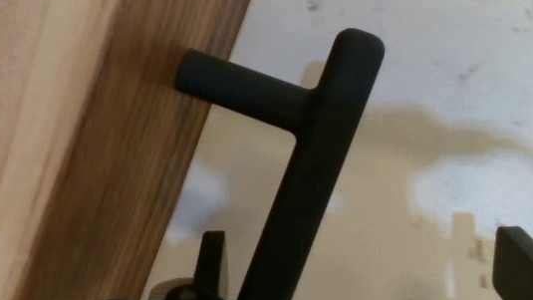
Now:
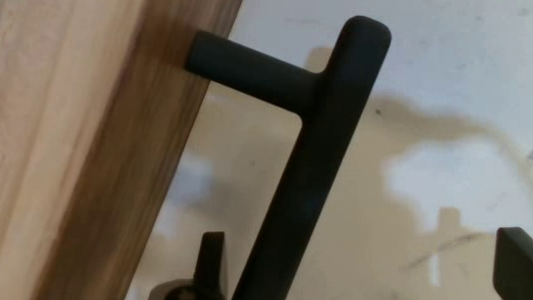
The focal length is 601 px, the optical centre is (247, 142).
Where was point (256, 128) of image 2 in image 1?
out of view
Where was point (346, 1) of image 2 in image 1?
out of view
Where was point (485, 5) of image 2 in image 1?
out of view
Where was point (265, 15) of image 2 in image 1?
out of view
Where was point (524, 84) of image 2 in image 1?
out of view
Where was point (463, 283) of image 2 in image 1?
out of view
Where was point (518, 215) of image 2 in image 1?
out of view
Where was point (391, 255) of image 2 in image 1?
out of view
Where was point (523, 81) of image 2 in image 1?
out of view
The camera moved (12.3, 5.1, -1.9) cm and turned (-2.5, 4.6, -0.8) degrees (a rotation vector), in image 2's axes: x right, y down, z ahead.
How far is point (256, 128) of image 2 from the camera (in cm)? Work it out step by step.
Same point in image 1: out of view, so can't triangulate
Depth by eye ≈ 25.0 cm
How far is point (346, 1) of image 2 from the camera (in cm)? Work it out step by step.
Same point in image 1: out of view, so can't triangulate
Depth by eye ≈ 24.6 cm
